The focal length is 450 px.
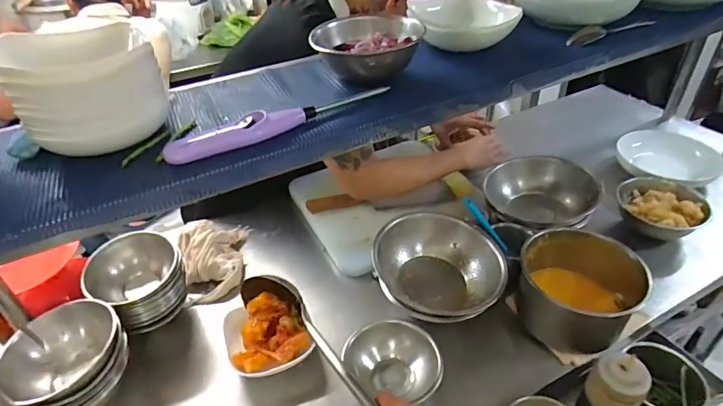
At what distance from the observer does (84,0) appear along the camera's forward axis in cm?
139.6

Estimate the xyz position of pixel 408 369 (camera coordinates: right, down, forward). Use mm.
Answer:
(76, 270, 731)

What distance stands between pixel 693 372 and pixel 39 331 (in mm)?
975

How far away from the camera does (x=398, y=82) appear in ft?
1.948

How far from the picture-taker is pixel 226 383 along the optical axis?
30.06 inches

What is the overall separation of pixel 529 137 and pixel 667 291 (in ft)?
2.944

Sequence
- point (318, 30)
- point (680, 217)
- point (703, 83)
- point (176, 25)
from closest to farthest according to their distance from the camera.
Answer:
point (318, 30) → point (680, 217) → point (176, 25) → point (703, 83)

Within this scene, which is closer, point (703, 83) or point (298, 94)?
point (298, 94)

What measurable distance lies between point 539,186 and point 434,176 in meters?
0.225

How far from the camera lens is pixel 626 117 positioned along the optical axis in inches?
51.52

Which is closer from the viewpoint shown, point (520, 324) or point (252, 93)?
point (252, 93)

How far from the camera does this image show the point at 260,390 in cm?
72.4

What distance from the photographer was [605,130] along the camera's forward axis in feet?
4.548

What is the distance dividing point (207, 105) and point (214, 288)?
414 mm

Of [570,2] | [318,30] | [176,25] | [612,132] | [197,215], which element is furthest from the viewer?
[176,25]

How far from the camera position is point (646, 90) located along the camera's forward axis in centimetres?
194.4

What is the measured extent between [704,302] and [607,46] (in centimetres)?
74.9

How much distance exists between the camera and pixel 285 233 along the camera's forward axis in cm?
101.3

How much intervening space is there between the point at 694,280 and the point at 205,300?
95.8cm

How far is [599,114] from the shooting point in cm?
141.0

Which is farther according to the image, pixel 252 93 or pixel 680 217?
pixel 680 217

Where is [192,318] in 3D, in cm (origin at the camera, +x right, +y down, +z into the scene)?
(-31.8, 21.7, 84.1)

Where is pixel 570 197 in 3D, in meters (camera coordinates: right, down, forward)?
(0.419, -0.011, 0.911)
